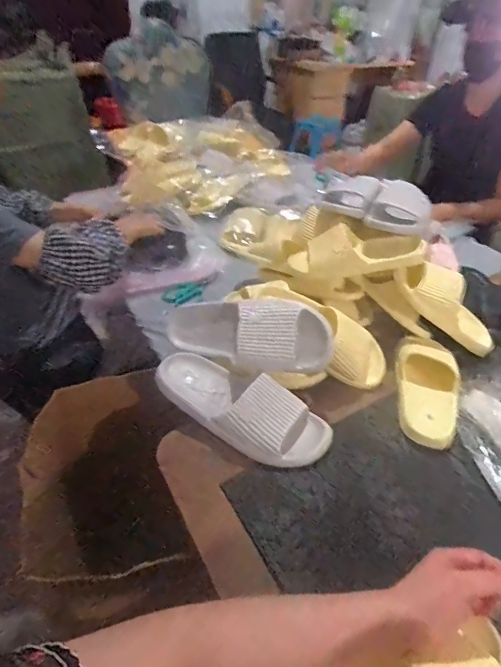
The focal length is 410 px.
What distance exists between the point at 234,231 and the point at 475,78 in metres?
0.881

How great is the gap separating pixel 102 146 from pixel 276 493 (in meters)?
1.374

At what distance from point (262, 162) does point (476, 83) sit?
692mm

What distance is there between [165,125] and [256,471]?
1.484 m

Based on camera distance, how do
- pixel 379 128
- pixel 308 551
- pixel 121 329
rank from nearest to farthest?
1. pixel 308 551
2. pixel 121 329
3. pixel 379 128

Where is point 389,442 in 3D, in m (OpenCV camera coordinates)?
(0.216, 0.171, 0.633)

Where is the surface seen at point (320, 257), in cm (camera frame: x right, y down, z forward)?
(13.1, -14.2, 76.2)

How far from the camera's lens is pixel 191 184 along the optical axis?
115.2cm

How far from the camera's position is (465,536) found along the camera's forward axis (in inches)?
20.44

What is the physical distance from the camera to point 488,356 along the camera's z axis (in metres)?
0.787

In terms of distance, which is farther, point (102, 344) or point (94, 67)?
point (94, 67)

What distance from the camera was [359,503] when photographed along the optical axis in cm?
55.7

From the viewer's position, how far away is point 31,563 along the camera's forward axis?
0.572 m

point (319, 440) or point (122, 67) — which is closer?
point (319, 440)

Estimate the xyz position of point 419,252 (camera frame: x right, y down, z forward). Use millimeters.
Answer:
(298, -144, 716)

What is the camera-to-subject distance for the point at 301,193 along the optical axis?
1236 mm

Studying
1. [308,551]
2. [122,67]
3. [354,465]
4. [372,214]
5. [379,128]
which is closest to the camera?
[308,551]

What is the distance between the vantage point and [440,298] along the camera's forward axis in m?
0.741

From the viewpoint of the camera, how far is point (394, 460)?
60.8 centimetres

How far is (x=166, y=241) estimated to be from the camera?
0.933m

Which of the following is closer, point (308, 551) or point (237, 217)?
point (308, 551)

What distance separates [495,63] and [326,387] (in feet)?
3.802

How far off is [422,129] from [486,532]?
1259 millimetres
